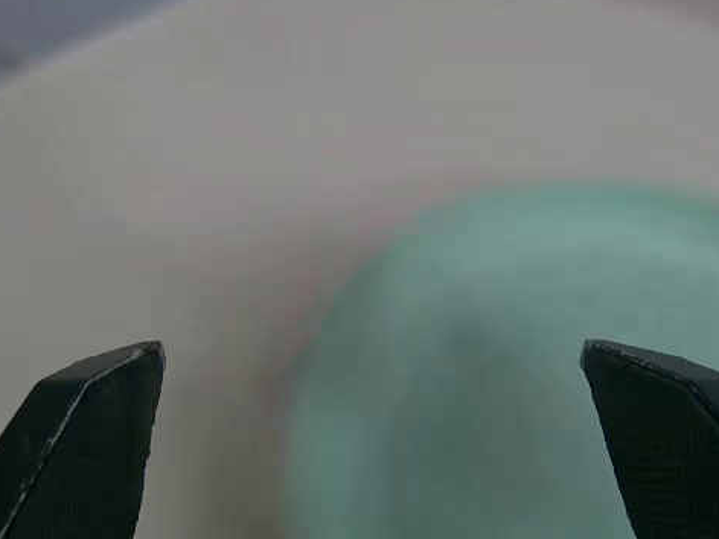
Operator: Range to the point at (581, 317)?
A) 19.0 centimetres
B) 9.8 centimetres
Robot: A
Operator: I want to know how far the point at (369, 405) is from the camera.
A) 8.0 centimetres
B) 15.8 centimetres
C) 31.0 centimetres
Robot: B
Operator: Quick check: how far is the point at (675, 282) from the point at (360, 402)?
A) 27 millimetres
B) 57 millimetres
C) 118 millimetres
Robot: C
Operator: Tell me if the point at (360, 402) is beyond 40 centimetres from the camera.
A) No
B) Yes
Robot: A
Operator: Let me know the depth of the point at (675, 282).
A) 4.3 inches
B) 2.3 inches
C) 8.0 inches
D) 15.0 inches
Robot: C
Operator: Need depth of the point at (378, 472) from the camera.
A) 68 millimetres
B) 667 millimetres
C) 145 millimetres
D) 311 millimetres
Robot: C
